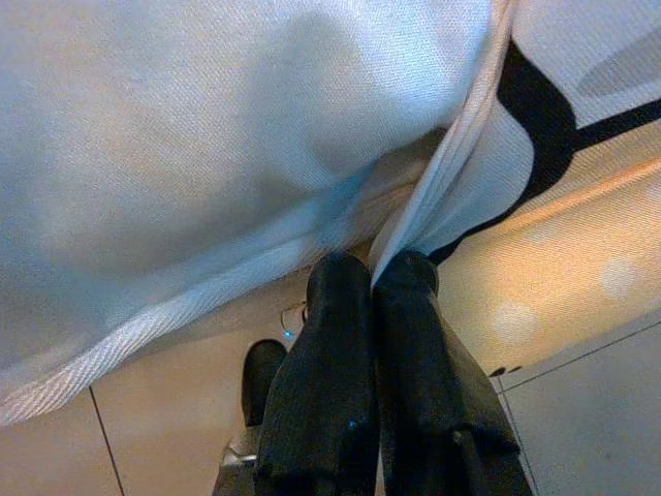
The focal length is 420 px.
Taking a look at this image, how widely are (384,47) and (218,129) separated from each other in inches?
1.18

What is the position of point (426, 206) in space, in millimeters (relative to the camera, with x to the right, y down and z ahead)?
(18, -9, 83)

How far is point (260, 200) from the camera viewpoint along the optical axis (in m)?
0.083

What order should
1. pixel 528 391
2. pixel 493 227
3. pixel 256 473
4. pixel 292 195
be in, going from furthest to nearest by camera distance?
pixel 528 391 → pixel 493 227 → pixel 292 195 → pixel 256 473

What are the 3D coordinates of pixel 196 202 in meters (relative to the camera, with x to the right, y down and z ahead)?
(-0.025, -0.009, 0.076)

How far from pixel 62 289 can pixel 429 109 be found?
0.080 meters

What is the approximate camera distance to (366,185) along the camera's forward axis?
9.6 centimetres

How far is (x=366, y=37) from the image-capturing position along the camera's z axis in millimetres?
65

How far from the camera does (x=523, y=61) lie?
0.076 meters

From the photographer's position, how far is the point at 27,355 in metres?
0.093

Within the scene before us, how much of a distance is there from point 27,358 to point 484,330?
0.373 feet

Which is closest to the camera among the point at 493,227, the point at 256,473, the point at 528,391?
the point at 256,473

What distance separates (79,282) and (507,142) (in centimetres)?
9.0

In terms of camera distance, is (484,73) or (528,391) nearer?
(484,73)

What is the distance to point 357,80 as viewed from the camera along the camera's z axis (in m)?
0.067

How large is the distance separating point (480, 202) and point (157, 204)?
0.065 m

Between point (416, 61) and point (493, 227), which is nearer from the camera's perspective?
point (416, 61)

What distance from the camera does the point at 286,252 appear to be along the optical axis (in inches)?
3.99

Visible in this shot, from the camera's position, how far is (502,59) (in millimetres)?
75

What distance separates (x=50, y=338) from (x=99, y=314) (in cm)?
1.2

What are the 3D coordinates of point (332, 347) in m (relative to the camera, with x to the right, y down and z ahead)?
(0.000, 0.015, 0.065)

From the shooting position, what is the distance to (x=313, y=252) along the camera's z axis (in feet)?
0.337

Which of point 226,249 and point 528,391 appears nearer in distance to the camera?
point 226,249
